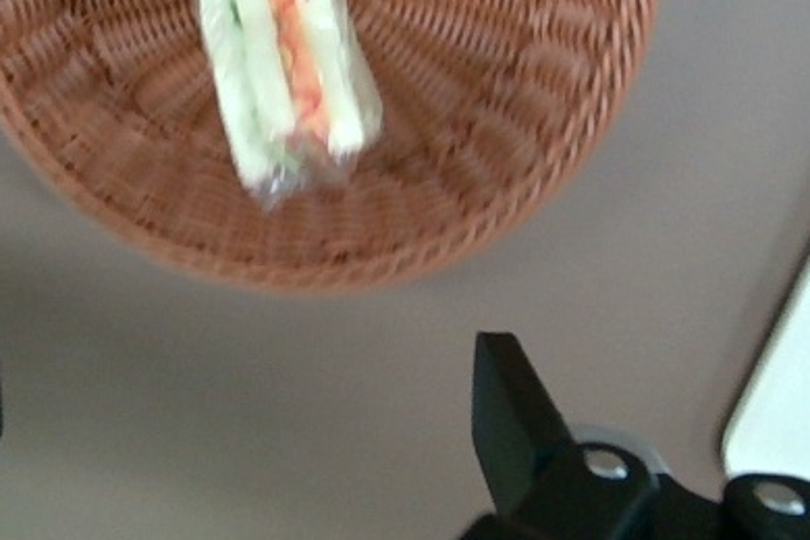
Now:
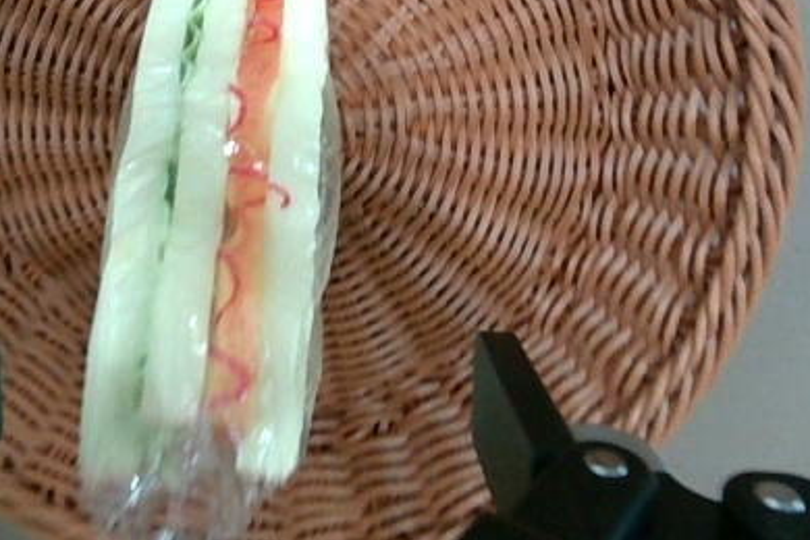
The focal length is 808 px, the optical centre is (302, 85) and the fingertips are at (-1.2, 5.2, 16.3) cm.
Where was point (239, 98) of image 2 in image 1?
out of view
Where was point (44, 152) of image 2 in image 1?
[157, 47]
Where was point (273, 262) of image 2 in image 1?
[311, 31]
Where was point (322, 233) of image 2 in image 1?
[337, 8]
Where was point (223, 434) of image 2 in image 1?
[313, 134]
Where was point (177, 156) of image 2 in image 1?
out of view
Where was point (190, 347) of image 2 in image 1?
[277, 93]
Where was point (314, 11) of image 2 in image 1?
out of view
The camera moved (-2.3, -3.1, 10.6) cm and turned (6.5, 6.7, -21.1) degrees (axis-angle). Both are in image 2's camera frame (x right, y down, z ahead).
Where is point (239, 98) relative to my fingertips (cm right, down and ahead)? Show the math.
Same point in image 1: out of view, so can't triangulate
Estimated depth ≈ 19.9 cm
Right of the camera = (x − centre x) × depth / focal length = (239 − 302) × 19.9 / 808 = -1.6 cm
Down from the camera = (y − centre y) × depth / focal length = (98 − 85) × 19.9 / 808 = 0.3 cm
Offset = (right, down, depth) − fingertips = (-1.6, 0.3, 19.9) − (-1.2, 5.2, 16.3) = (-0.4, -4.9, 3.6) cm
Would closing now pinch that exact spot? no
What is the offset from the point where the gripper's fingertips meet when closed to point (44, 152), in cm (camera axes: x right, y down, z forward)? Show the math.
Same point in image 1: (157, 47)
Lens distortion: small
With the camera's turn undone = (157, 47) rotated by (-6.5, -6.7, 21.1) degrees = (67, 69)
Parallax in y = 69 − 152 = -83 px
Pixels from centre = 69 − 85 = -16 px
Depth = (focal length × move down − pixels from centre × move ahead) / parallax = (808 × (-3.1) − (-16) × 10.6) / (-83) = (-2504.8 − (-169.6)) / (-83) = -2335.2 / (-83) = 28.1 cm
Right of the camera = (x − centre x) × depth / focal length = (44 − 302) × 28.1 / 808 = -9.0 cm
Down from the camera = (y − centre y) × depth / focal length = (152 − 85) × 28.1 / 808 = 2.3 cm
Offset = (right, down, depth) − fingertips = (-9.0, 2.3, 28.1) − (-1.2, 5.2, 16.3) = (-7.8, -2.9, 11.8) cm
Would closing now pinch that exact spot? no
